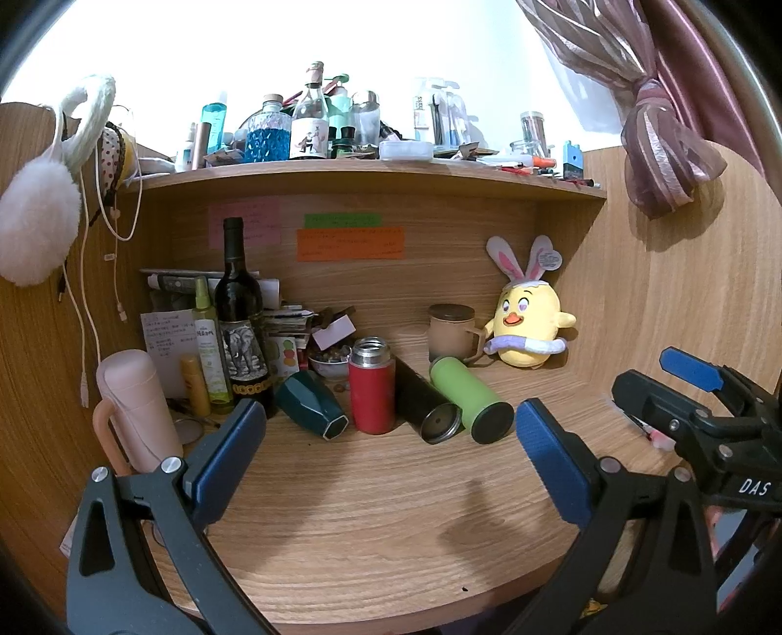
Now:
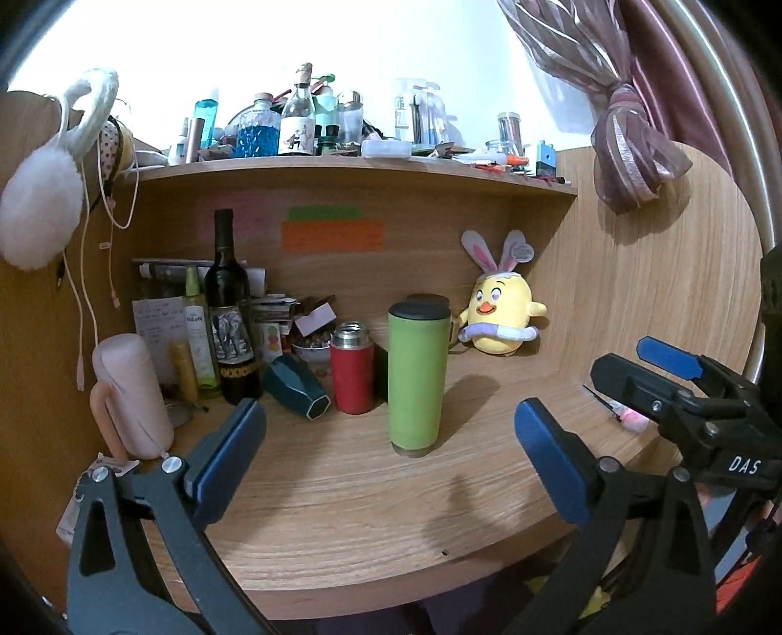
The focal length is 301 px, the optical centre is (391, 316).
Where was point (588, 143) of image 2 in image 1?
[617, 142]
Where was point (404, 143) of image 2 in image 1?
[425, 145]
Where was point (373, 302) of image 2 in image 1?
[394, 312]
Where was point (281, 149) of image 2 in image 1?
[293, 153]
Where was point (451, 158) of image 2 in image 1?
[476, 160]
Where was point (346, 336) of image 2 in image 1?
[365, 353]
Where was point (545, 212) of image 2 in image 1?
[573, 216]
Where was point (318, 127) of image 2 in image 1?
[332, 129]
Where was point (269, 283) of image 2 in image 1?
[284, 294]
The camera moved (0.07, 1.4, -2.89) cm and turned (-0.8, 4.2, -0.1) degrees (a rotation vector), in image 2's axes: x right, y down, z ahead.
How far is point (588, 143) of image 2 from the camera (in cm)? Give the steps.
In image 1: (617, 142)
Lens distortion: too large to triangulate
Depth ~ 44.3 cm
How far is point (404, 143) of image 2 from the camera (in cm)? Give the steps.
In image 1: (425, 145)
Lens distortion: too large to triangulate
Depth ~ 33.5 cm
